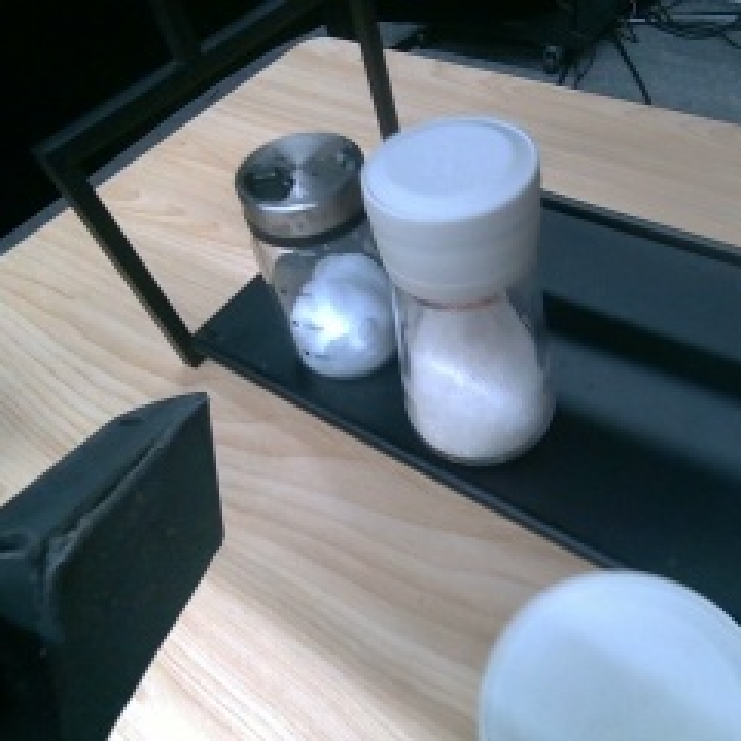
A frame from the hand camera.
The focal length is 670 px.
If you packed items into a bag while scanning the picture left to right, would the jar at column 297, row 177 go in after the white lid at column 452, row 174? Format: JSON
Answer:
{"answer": "no"}
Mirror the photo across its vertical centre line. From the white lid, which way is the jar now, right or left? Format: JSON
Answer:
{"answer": "right"}
